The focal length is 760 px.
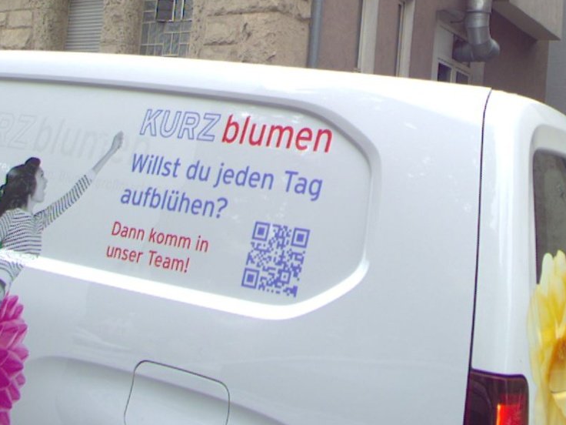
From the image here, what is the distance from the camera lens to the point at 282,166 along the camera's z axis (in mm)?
1733

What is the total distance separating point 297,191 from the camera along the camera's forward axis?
1760 millimetres

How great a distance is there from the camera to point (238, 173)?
190 centimetres

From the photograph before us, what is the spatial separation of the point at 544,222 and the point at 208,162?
0.80 metres

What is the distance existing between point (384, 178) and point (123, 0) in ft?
26.2

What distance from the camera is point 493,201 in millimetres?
1574

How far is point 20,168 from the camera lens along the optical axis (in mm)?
2270

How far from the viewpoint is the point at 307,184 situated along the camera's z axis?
166cm

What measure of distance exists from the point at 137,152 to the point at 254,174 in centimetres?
40

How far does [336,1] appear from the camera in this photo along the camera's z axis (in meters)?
8.29

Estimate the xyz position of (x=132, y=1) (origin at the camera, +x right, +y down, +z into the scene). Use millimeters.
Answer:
(-1744, -2366, 8824)

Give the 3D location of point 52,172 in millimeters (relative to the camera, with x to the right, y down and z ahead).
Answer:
(-662, -113, 2238)

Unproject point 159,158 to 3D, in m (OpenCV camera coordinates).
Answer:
(-0.32, -0.14, 2.02)

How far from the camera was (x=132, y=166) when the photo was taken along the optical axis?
2062 millimetres

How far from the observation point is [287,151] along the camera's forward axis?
6.15ft
